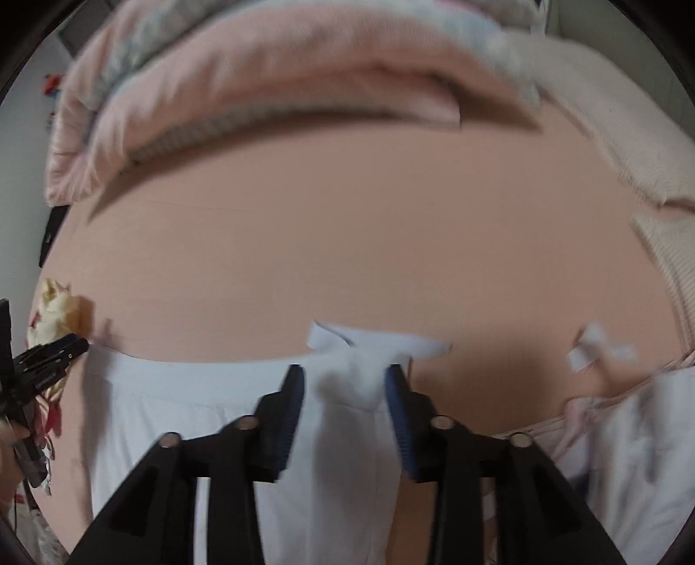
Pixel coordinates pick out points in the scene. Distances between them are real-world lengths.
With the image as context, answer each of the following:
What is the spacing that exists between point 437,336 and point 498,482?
0.412 feet

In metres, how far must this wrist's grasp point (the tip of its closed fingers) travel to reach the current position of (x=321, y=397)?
0.06

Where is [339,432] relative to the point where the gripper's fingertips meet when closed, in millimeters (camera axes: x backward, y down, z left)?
(-37, 54, 7)

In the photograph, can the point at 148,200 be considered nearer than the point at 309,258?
No

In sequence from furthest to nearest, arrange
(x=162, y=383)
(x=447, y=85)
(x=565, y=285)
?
(x=447, y=85) → (x=162, y=383) → (x=565, y=285)

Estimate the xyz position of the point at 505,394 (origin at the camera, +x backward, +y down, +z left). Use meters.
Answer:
(-0.155, 0.067, -0.111)

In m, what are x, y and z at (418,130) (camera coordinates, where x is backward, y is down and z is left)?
(-0.266, -0.201, -0.086)

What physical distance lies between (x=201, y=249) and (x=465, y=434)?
293mm

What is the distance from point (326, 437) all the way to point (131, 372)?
0.781 feet

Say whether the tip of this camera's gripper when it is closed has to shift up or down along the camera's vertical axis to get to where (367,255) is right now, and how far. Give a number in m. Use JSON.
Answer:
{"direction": "up", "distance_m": 0.072}

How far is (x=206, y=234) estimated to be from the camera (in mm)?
269

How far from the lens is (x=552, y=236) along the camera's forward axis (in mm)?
186

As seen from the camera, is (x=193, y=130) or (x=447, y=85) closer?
(x=447, y=85)

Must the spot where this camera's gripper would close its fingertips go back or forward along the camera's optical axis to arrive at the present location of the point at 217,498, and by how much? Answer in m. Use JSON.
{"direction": "back", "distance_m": 0.083}

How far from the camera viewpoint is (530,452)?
0.191 feet

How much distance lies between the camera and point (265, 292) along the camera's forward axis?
223 mm

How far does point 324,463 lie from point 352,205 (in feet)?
0.71

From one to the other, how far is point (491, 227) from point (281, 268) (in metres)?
0.19

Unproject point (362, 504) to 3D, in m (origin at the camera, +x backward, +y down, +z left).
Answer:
(-0.144, 0.141, -0.010)

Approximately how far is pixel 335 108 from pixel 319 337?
12.36 inches

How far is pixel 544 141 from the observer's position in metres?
0.23

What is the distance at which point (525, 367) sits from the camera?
0.16m

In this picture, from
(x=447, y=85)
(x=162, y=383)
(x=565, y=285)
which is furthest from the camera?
(x=447, y=85)

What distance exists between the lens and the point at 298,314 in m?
0.21

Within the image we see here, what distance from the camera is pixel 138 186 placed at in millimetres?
385

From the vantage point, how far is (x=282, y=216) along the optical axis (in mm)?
252
